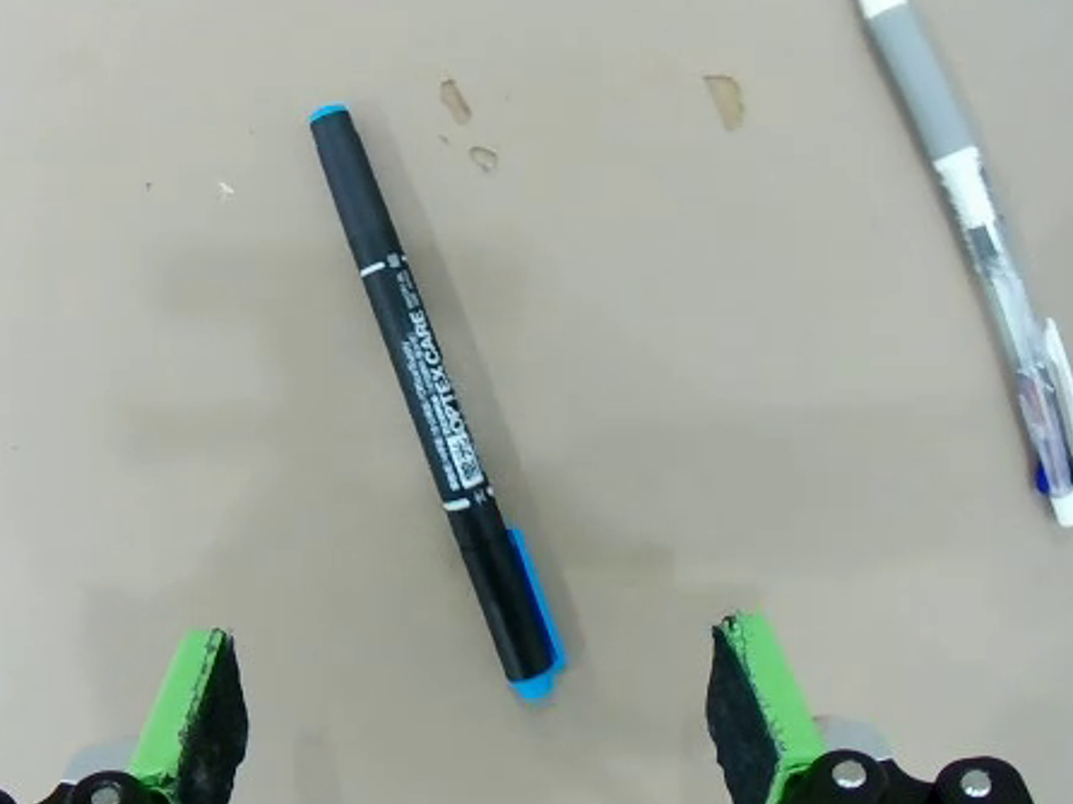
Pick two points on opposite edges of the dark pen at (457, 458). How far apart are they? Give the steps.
Physical size ≈ 13.5 cm
Edges: (324, 106), (547, 694)
Size in pixels = √((547 - 324)² + (694 - 106)²) = 629 px
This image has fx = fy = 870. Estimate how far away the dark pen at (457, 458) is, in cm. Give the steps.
Depth = focal length · physical size / size in pixels = 870 · 13.5 / 629 = 18.7 cm
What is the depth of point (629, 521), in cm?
18.5
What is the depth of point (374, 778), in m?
0.195
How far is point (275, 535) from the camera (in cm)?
19.2
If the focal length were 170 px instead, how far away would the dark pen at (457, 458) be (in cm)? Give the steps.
Depth = focal length · physical size / size in pixels = 170 · 13.5 / 629 = 3.6 cm
